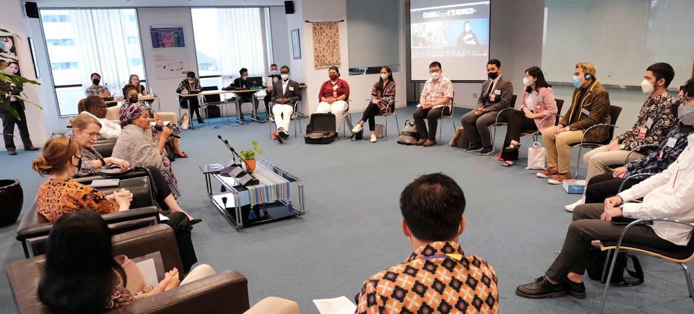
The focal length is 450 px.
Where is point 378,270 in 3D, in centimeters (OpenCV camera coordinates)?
(22, 77, 305)

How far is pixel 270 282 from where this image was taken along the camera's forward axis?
2.95 meters

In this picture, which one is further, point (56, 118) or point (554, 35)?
point (56, 118)

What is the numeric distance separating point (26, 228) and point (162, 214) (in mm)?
869

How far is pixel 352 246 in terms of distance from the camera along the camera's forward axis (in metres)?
3.46

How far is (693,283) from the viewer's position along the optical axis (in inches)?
108

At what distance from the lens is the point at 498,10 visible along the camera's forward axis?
9.25 metres

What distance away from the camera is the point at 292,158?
6535mm

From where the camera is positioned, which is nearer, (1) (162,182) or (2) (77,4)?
(1) (162,182)

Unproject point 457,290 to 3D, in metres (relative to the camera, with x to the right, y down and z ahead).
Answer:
(0.29, 0.35, 1.19)

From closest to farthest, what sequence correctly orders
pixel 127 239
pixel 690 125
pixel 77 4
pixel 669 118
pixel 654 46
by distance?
pixel 127 239 < pixel 690 125 < pixel 669 118 < pixel 654 46 < pixel 77 4

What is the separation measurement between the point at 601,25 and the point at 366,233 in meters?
5.16

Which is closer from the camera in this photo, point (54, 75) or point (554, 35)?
point (554, 35)

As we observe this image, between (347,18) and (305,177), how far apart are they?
20.2ft

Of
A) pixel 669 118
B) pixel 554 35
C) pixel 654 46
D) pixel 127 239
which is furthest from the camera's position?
pixel 554 35

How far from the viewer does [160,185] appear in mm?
3707

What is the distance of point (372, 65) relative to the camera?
434 inches

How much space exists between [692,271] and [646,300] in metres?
0.59

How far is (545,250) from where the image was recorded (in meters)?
3.24

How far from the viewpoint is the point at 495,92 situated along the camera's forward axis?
611cm

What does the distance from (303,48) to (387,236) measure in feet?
24.5

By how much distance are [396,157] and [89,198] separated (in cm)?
434

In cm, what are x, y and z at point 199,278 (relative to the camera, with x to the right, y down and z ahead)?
(-65, 53, 197)
